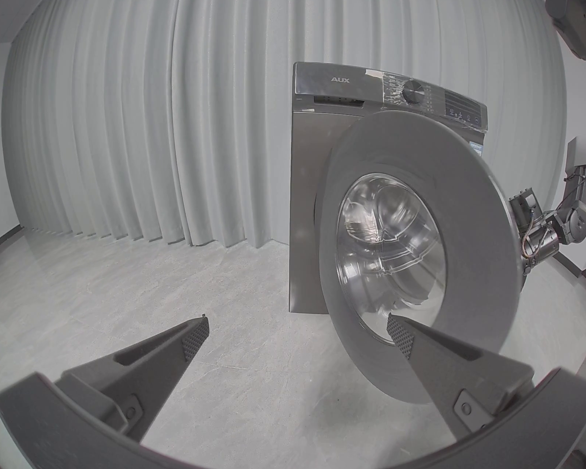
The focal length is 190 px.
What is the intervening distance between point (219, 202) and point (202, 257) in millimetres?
343

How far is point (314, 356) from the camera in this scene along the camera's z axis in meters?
0.594

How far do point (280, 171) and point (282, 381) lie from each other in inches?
35.67

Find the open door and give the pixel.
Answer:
(420, 250)

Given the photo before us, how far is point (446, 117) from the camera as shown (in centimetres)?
35.7

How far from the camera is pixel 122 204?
3.367ft

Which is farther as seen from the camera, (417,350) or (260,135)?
(260,135)

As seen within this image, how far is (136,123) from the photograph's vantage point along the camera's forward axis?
0.790 meters

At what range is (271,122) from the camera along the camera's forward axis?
2.827ft

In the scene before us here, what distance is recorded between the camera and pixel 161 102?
0.753 m

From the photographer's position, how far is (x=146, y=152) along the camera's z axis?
886 mm

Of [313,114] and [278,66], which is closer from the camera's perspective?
[313,114]

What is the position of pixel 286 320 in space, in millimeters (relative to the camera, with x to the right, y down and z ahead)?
(-28, 344, 729)

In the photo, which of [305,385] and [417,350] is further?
[305,385]

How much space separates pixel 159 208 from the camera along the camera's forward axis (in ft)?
3.355

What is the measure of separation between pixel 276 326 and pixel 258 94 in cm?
104.9

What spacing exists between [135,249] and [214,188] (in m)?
0.758

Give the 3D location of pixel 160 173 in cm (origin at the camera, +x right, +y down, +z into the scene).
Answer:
(-77.2, -34.5, 93.9)
